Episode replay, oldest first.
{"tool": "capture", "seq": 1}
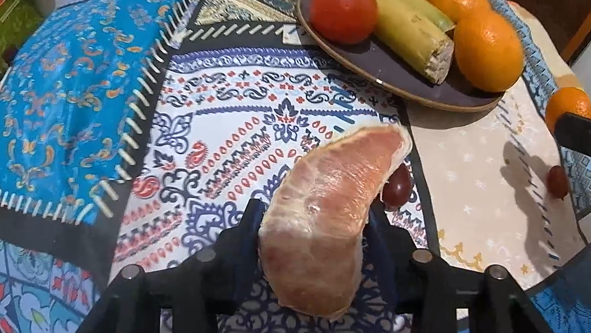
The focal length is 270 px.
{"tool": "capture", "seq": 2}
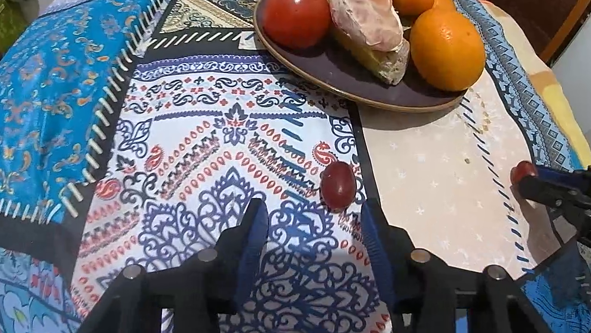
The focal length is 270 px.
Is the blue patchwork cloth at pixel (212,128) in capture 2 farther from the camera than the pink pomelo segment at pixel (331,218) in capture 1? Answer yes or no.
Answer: Yes
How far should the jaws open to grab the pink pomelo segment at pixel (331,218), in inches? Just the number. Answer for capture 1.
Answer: 1.6
